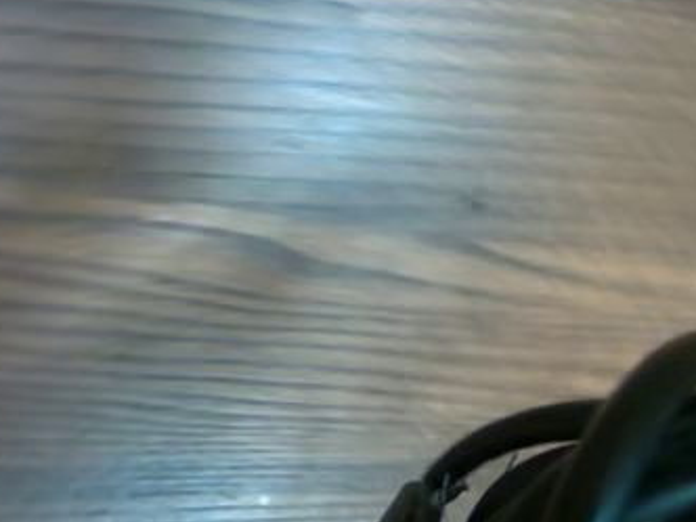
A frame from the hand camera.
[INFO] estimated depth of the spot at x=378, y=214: 20.1 centimeters
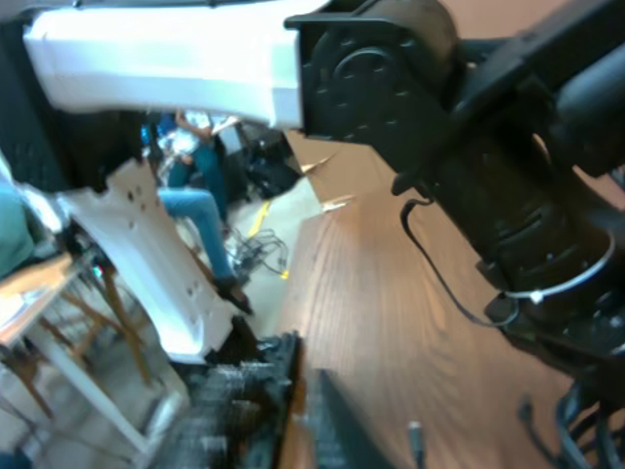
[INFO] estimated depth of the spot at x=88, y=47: 23.4 centimeters
